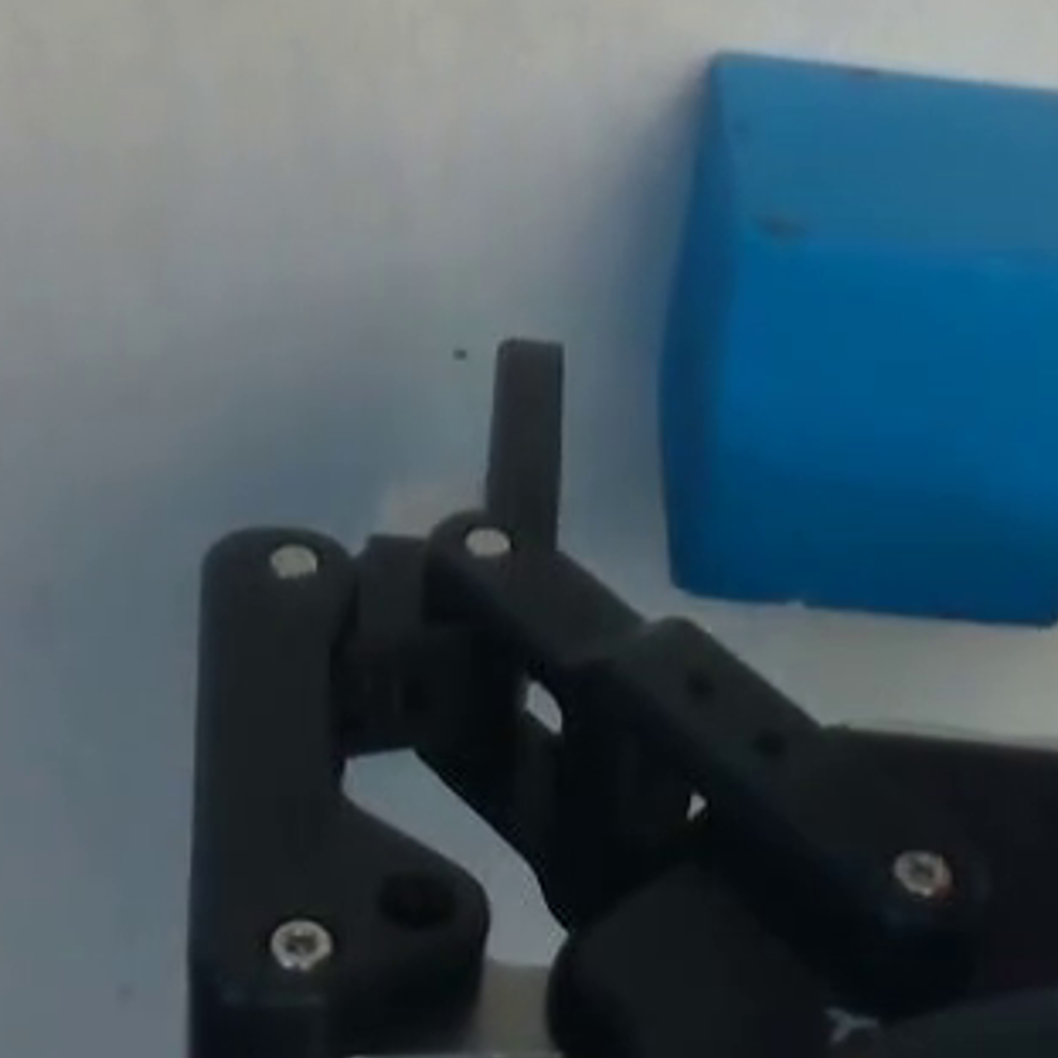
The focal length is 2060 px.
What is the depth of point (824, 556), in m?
0.25
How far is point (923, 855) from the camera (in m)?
0.14
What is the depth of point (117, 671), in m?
0.32
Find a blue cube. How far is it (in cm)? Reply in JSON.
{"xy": [906, 331], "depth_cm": 23.2}
